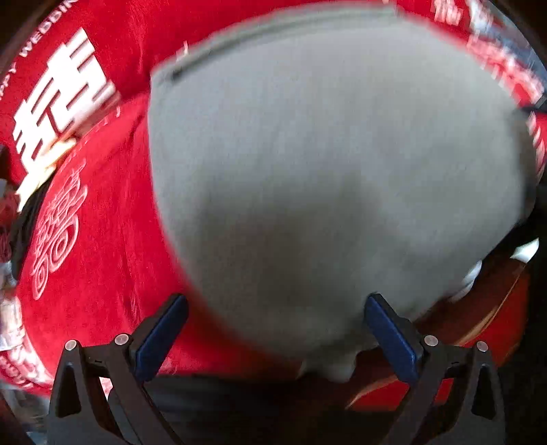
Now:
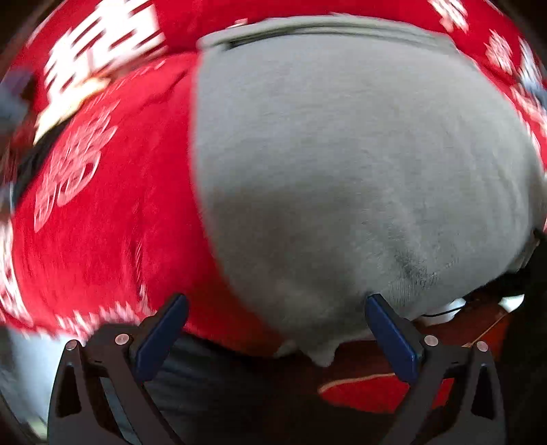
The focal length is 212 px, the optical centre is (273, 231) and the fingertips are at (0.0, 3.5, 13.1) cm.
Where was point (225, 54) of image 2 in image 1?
[173, 86]
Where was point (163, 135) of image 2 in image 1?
[132, 183]
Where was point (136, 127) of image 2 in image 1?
[106, 181]
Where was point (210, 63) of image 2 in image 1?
[159, 100]
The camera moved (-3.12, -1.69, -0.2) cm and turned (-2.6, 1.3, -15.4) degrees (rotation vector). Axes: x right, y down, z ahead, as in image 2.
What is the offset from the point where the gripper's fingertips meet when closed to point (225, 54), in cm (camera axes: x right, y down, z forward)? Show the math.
Match in image 1: (173, 86)
Lens distortion: too large to triangulate
Depth ≈ 17.5 cm
Right of the camera ≈ -5.5 cm
Down from the camera ≈ -20.4 cm
Offset = (right, down, depth) − fingertips = (-5.5, -20.4, 17.5) − (0.0, 3.5, 13.1) = (-5.5, -23.9, 4.4) cm
Between the fingers? no
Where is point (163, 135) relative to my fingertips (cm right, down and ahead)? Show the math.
Match in image 1: (132, 183)
Lens distortion: too large to triangulate
Depth ≈ 16.2 cm
Right of the camera ≈ -10.2 cm
Down from the camera ≈ -8.9 cm
Offset = (right, down, depth) − fingertips = (-10.2, -8.9, 16.2) − (0.0, 3.5, 13.1) = (-10.2, -12.4, 3.1) cm
Between the fingers? no
